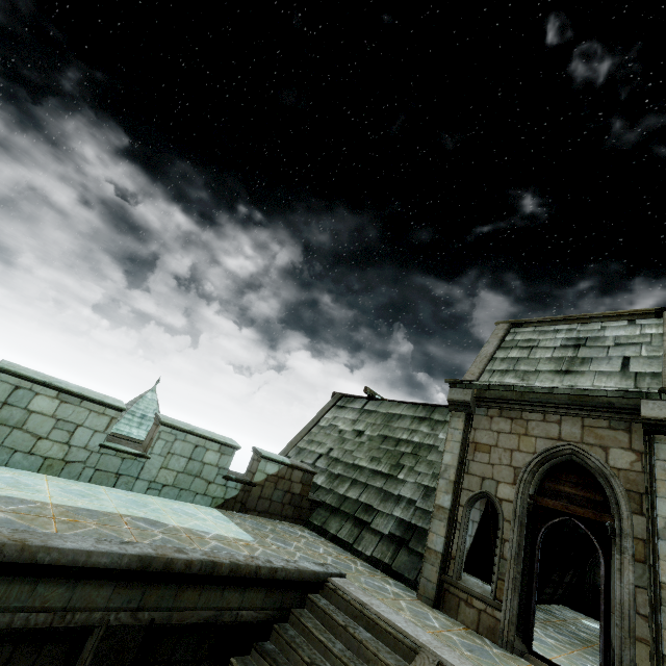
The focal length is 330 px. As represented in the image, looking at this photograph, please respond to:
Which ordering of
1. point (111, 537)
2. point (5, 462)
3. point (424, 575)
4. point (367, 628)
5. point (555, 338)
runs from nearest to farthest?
point (111, 537)
point (367, 628)
point (5, 462)
point (424, 575)
point (555, 338)

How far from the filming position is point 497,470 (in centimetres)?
744

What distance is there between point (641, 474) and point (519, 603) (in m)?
3.25

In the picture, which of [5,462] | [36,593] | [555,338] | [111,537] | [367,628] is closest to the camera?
[36,593]

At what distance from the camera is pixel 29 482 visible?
5.95 metres

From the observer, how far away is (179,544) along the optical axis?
217 inches

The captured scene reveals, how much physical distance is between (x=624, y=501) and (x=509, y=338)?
560cm

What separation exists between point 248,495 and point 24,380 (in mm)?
6069

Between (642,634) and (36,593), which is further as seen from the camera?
(642,634)

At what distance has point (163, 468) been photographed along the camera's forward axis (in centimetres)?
818

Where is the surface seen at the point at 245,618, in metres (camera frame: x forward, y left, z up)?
(5.43, 1.43, -4.65)

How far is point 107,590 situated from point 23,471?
12.5 ft

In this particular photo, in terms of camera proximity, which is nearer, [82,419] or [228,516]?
[82,419]

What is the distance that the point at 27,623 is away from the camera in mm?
3715

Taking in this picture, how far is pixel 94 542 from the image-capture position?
4305 mm

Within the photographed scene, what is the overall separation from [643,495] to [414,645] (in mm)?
4602

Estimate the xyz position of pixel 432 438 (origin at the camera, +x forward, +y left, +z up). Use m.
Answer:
(11.95, -3.56, -3.79)

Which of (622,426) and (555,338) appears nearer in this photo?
(622,426)

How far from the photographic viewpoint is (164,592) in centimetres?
468

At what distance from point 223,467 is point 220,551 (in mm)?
3473

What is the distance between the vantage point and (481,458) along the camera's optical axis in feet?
25.6

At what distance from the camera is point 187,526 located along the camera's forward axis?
261 inches

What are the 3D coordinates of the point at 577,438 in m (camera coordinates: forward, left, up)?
(6.75, -4.95, -2.14)
